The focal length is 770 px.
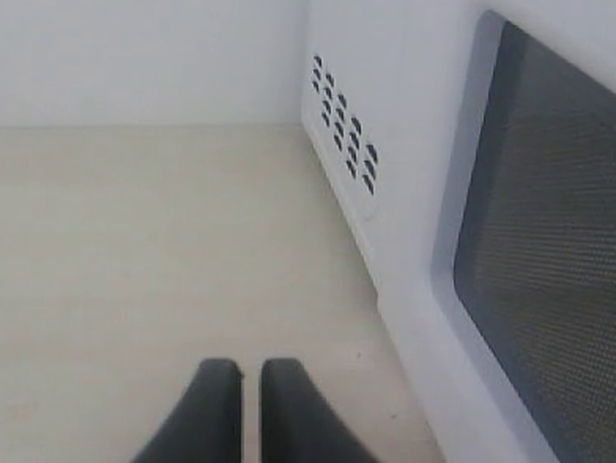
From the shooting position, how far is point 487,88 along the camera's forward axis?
1.068 ft

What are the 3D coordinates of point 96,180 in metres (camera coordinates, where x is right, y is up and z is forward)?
(-0.160, 0.039, 0.578)

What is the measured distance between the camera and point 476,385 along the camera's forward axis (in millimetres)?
331

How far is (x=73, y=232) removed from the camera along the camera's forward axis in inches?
20.21

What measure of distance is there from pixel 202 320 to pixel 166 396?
6.3 centimetres

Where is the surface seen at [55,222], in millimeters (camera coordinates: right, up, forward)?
(-173, 6, 522)

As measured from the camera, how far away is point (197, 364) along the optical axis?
1.338 ft

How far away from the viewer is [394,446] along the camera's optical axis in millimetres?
364

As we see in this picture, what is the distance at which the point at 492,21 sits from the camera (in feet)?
1.014

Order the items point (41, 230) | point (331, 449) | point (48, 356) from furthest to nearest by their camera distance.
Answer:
point (41, 230) > point (48, 356) > point (331, 449)

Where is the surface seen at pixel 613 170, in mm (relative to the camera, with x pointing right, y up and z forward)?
(93, 18, 245)

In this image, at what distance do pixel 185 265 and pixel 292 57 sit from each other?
23.0 centimetres

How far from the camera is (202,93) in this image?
63.8 centimetres

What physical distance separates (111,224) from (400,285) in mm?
218

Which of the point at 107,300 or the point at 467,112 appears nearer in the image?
the point at 467,112

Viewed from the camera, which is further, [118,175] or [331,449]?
[118,175]

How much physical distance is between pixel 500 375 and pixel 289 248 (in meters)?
0.214

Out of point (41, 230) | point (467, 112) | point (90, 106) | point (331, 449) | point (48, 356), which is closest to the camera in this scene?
point (331, 449)

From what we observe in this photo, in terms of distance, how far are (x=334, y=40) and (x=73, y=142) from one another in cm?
24.3

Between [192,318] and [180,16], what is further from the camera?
[180,16]

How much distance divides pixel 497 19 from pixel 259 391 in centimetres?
24.5

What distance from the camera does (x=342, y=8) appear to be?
50.5cm

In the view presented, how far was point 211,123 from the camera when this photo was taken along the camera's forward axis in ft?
2.146
